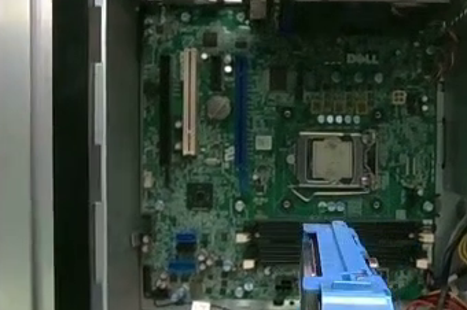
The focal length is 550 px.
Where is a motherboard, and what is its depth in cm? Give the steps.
Location: (290, 118)
Edges: (142, 152), (436, 152)
Size in pixels = 436 − 142 = 294 px
Actual size ≈ 24.1 cm
Distance = focal length × actual size ÷ size in pixels = 550 × 24.1 ÷ 294 = 45.1 cm
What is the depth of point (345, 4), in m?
0.332
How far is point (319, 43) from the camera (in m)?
0.443
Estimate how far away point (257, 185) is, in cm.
44.5
